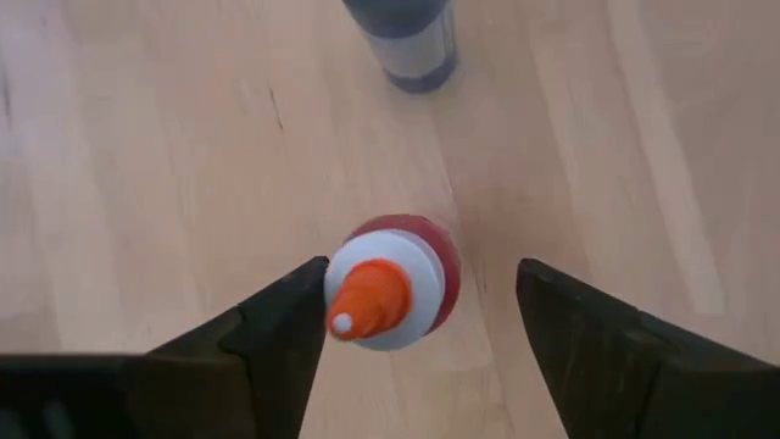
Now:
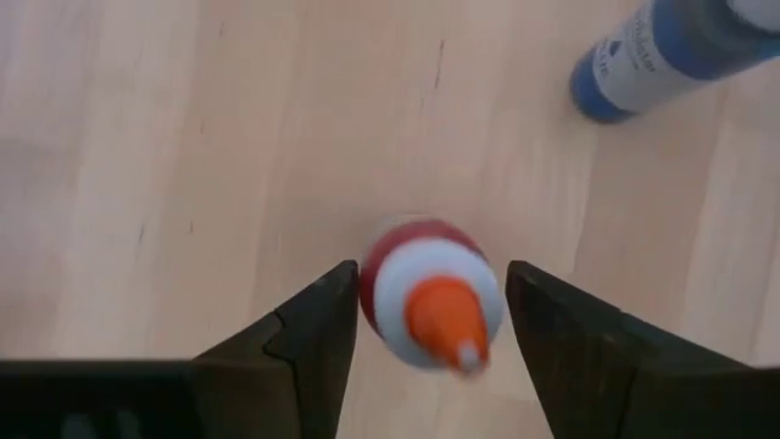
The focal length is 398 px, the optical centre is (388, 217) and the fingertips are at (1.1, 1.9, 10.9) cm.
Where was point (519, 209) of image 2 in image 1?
[391, 196]
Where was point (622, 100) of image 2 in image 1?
[405, 70]
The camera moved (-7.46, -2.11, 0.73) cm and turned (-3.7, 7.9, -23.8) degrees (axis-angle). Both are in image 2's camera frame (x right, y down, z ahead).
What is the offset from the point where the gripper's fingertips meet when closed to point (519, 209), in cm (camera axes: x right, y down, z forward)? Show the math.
Same point in image 1: (391, 196)
Lens distortion: small
Corrected for the turn = (391, 196) rotated by (3.7, -7.9, 23.8) degrees = (351, 162)
Disparity in x = 351 - 519 = -168 px
Pixels from centre = 351 - 388 = -37 px
Depth = (focal length * move right - pixels from centre * move ahead) / disparity = (398 * (-7.46) - (-37) * 0.73) / (-168) = (-2969.08 - (-27.01)) / (-168) = -2942.07 / (-168) = 17.5 cm
Right of the camera = (x - centre x) * depth / focal length = (519 - 388) * 17.5 / 398 = 5.8 cm
Down from the camera = (y - centre y) * depth / focal length = (209 - 217) * 17.5 / 398 = -0.4 cm
From the fingertips = (right, down, depth) - fingertips = (5.8, -0.4, 17.5) - (1.1, 1.9, 10.9) = (4.7, -2.3, 6.6) cm
Would the fingertips close on that exact spot? no
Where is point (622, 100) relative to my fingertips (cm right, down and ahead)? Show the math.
Same point in image 1: (405, 70)
Lens distortion: small
Corrected for the turn = (405, 70) rotated by (3.7, -7.9, 23.8) degrees = (416, 50)
Disparity in x = 416 - 622 = -206 px
Pixels from centre = 416 - 388 = 28 px
Depth = (focal length * move right - pixels from centre * move ahead) / disparity = (398 * (-7.46) - 28 * 0.73) / (-206) = (-2969.08 - 20.44) / (-206) = -2989.52 / (-206) = 14.5 cm
Right of the camera = (x - centre x) * depth / focal length = (622 - 388) * 14.5 / 398 = 8.5 cm
Down from the camera = (y - centre y) * depth / focal length = (100 - 217) * 14.5 / 398 = -4.3 cm
From the fingertips = (right, down, depth) - fingertips = (8.5, -4.3, 14.5) - (1.1, 1.9, 10.9) = (7.4, -6.2, 3.6) cm
Would the fingertips close on that exact spot? no
